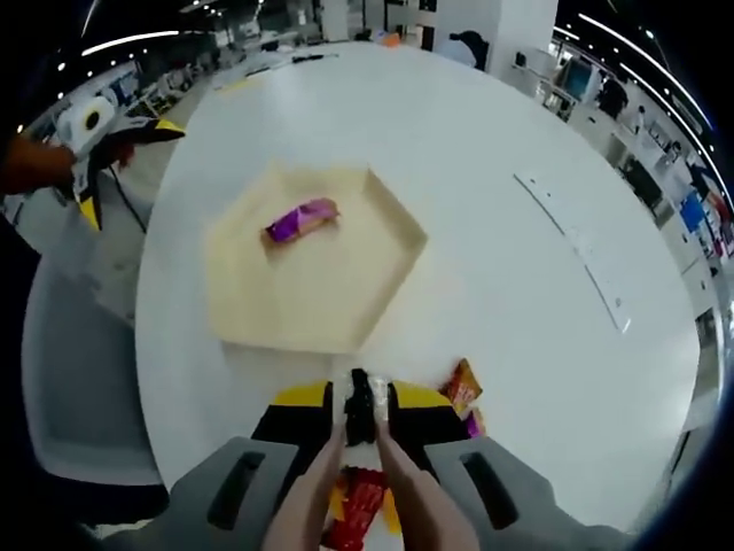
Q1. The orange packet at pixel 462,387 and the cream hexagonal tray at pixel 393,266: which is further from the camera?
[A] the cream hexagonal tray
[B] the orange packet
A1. A

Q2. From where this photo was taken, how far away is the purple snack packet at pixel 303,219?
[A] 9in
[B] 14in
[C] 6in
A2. A

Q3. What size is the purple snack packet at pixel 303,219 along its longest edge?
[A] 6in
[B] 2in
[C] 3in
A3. C

